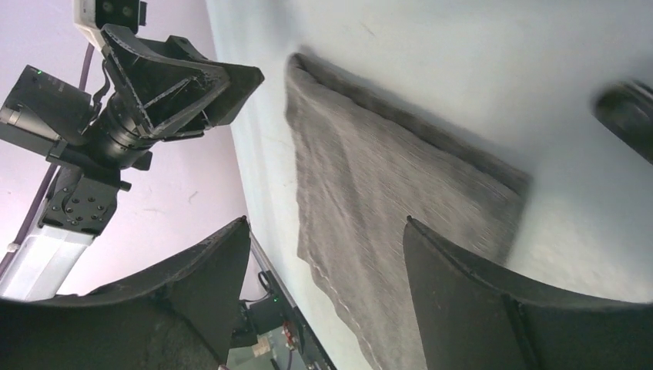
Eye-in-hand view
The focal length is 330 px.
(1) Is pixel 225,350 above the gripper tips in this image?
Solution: no
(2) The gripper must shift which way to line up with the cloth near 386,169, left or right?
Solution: right
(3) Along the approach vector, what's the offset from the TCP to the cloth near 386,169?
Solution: roughly 0.068 m
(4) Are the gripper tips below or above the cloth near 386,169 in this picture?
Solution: below
